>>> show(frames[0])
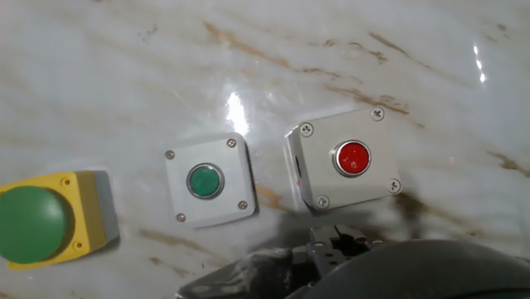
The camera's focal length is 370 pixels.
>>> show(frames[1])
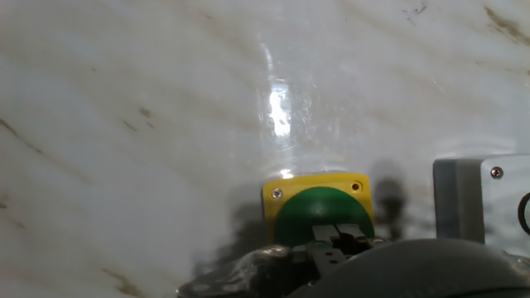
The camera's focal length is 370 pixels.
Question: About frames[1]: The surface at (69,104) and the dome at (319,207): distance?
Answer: 22.4 centimeters.

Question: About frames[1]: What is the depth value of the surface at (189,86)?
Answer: 31.0 centimeters.

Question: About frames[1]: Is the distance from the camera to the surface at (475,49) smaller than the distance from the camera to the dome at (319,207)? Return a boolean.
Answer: False

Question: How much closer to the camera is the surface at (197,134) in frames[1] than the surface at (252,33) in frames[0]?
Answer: 8.2 centimeters.

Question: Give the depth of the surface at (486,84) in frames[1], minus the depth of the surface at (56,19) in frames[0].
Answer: -7.3 centimeters.

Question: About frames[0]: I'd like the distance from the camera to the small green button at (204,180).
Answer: 30.3 centimeters.

